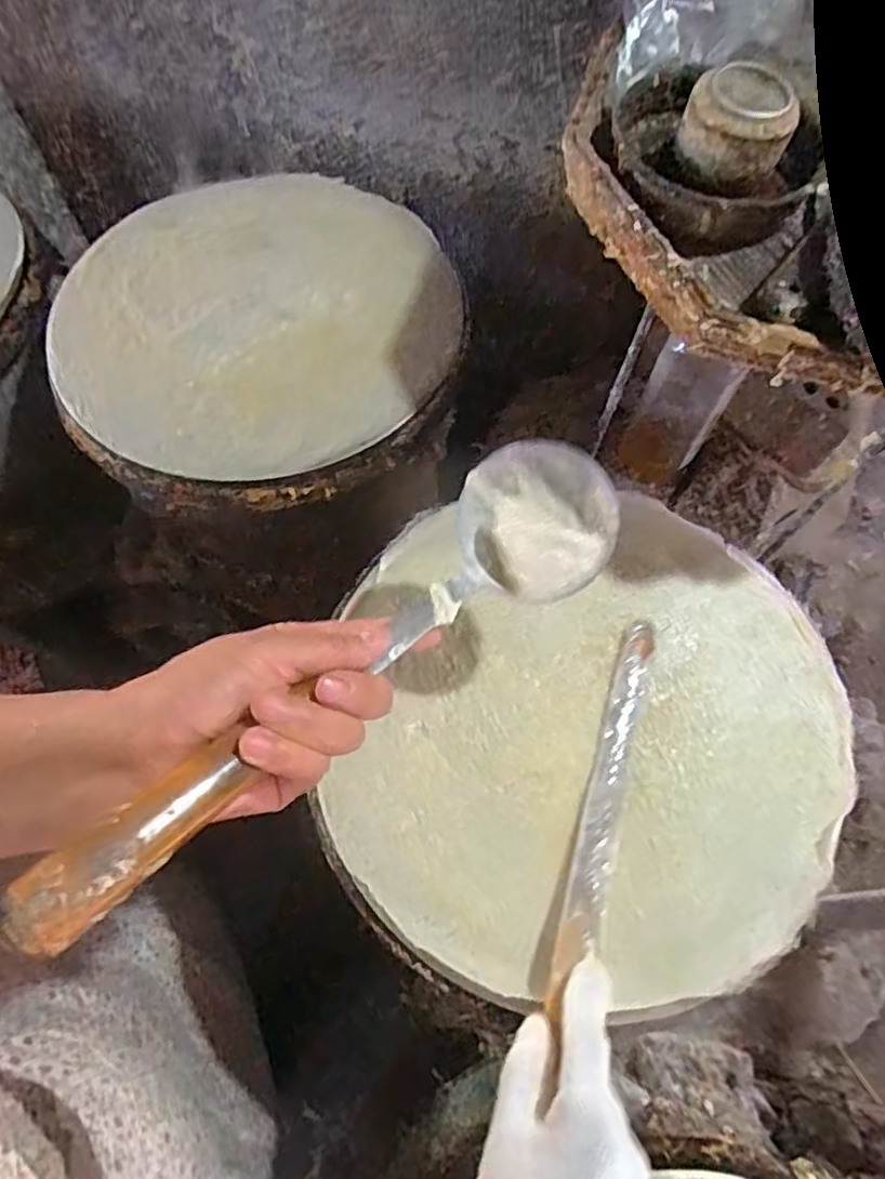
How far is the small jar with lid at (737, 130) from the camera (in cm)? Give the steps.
Edges: (679, 123), (798, 123)
Real span ≈ 7.3 cm
Apparent span = 798 − 679 = 119 px
Focal length ≈ 670 px
Distance = focal length × real span ÷ apparent span = 670 × 7.3 ÷ 119 = 41.1 cm
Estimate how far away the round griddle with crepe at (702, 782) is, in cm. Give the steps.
Edges: (417, 962), (810, 618)
Real span ≈ 37.6 cm
Apparent span = √((810 − 417)² + (962 − 618)²) = 522 px
Distance = focal length × real span ÷ apparent span = 670 × 37.6 ÷ 522 = 48.3 cm
